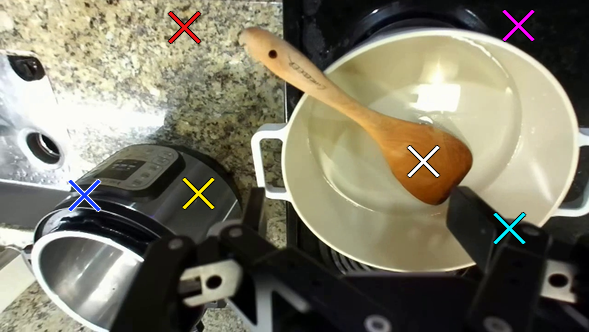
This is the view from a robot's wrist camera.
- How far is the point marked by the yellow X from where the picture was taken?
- ~46.4 centimetres.
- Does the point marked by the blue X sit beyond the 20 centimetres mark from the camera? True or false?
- True.
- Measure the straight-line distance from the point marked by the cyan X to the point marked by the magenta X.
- ~30.7 centimetres.
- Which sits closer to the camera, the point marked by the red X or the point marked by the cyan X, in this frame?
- The point marked by the cyan X.
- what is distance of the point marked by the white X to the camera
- ~36.2 centimetres.
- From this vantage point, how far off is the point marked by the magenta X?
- ~33.6 centimetres.
